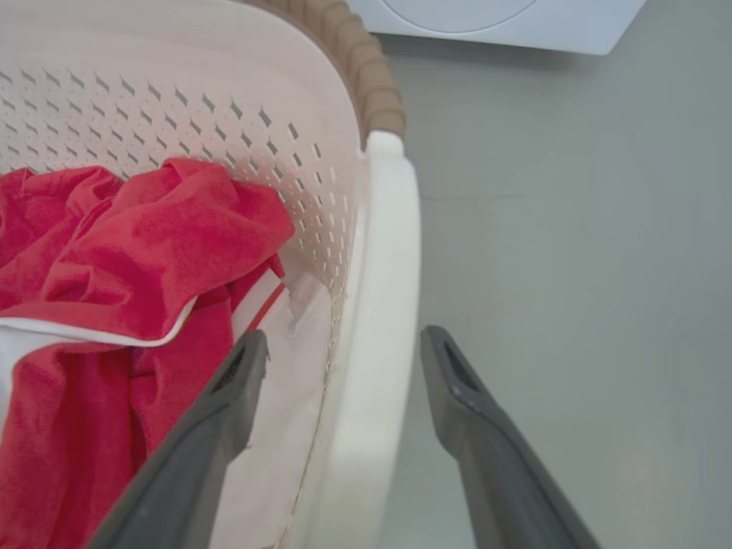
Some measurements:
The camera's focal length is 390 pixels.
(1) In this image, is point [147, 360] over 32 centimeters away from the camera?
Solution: No
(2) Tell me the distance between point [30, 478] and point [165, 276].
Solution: 9.2 centimeters
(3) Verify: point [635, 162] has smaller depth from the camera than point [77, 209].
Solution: No
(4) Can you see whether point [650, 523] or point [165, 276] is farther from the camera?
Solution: Point [650, 523]
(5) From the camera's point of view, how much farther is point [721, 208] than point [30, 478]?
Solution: 12.4 centimeters
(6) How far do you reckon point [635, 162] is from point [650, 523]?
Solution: 21.5 centimeters
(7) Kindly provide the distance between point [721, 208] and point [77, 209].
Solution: 38.2 centimeters
